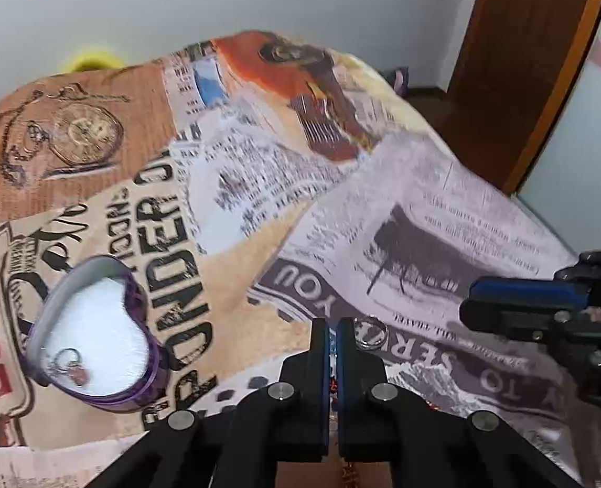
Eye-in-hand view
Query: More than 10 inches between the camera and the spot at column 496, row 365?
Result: no
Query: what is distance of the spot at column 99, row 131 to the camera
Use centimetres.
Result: Roughly 41.7 centimetres from the viewpoint.
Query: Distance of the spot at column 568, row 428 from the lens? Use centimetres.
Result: About 10.6 centimetres from the camera.
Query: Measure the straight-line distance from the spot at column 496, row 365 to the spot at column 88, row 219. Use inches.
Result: Roughly 14.7 inches.
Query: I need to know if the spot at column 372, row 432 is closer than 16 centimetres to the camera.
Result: yes
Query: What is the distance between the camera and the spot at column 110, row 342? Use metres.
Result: It's about 0.173 metres away.
